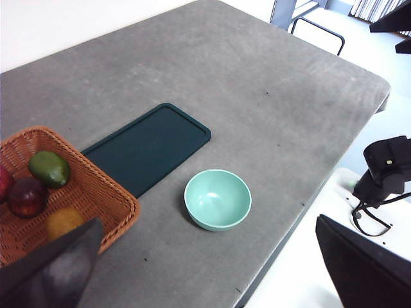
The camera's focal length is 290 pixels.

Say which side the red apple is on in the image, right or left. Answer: Left.
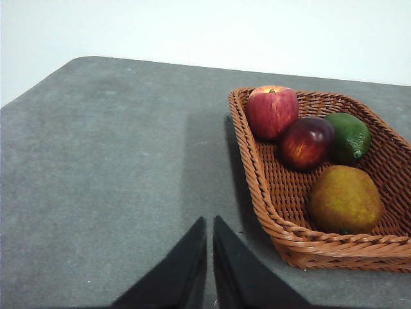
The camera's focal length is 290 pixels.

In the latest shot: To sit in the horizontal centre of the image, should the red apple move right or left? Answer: Left.
